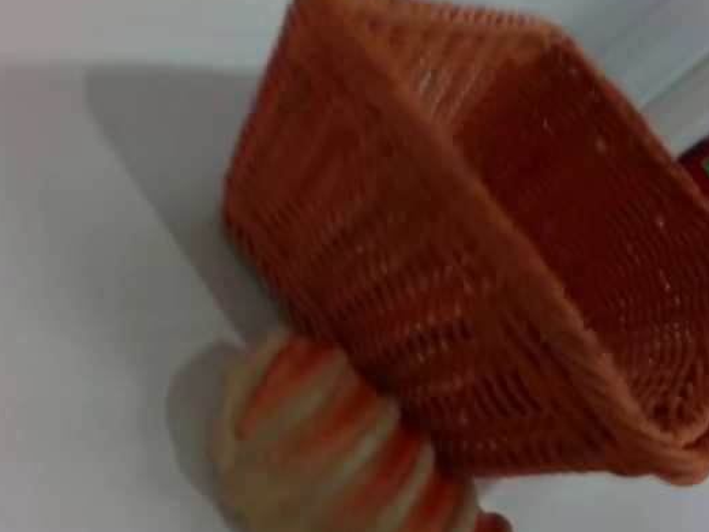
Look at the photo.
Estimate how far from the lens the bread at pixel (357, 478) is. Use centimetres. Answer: It's roughly 24.0 centimetres from the lens.
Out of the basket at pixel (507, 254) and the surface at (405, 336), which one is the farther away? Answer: The surface at (405, 336) is deeper.
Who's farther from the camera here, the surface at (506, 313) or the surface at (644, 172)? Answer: The surface at (644, 172), I'd say.
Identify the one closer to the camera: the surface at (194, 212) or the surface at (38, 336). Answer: That's the surface at (38, 336).
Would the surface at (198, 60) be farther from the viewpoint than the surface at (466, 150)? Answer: No.
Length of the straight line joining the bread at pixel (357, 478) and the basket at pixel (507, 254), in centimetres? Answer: About 7.7 centimetres apart.
